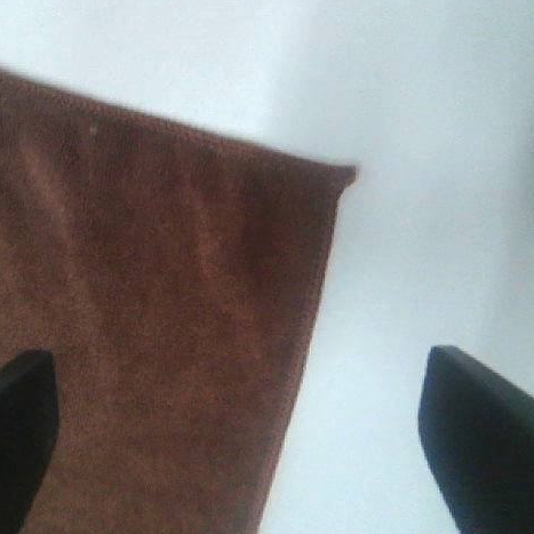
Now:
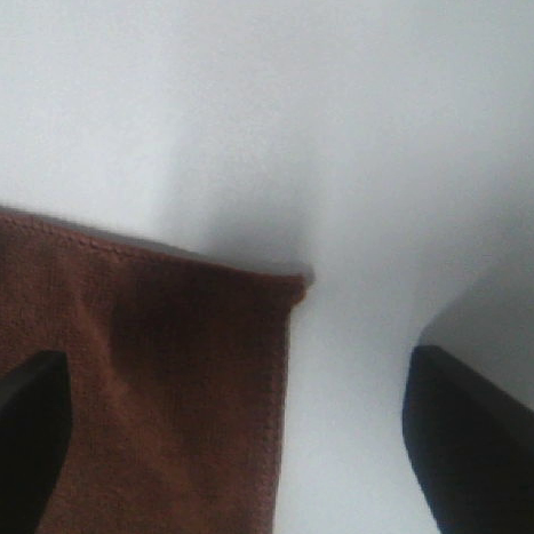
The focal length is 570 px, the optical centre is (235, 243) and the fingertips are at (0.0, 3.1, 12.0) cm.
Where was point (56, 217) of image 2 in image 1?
[175, 117]
